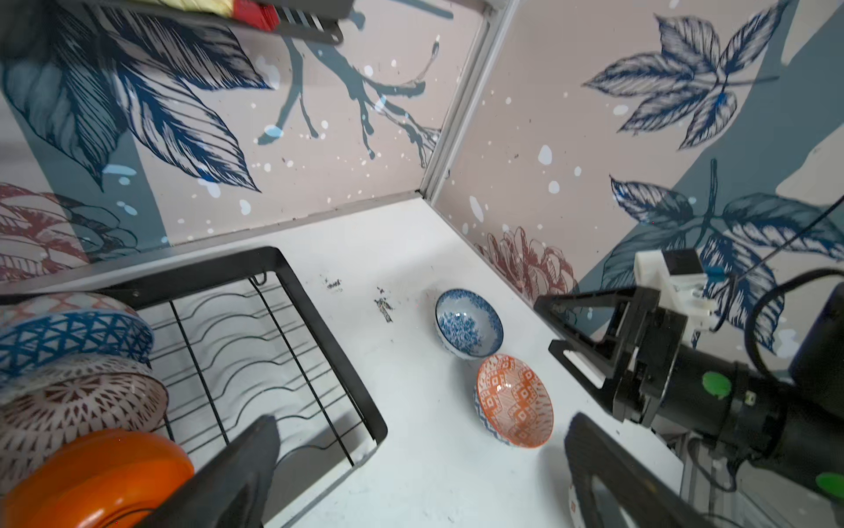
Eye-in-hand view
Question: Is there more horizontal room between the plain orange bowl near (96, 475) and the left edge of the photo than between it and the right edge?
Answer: no

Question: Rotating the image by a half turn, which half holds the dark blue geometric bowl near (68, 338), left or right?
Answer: right

